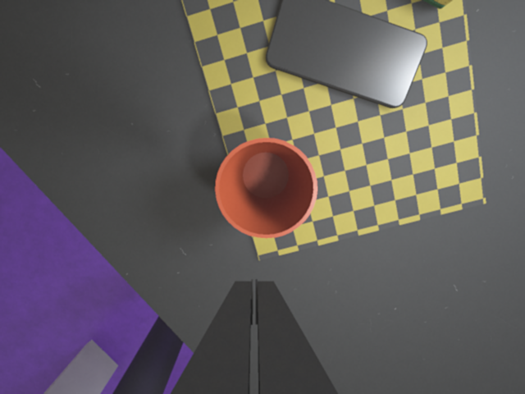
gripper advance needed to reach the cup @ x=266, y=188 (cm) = 18.8
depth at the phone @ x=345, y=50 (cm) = 26.4
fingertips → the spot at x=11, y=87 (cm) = 34.8
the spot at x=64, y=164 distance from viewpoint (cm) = 30.1
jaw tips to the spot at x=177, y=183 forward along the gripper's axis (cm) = 19.9
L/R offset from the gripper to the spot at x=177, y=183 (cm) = 8.7 left
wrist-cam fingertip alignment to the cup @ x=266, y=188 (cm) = 1.3 right and 0.9 up
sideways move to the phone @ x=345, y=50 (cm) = 9.1 right
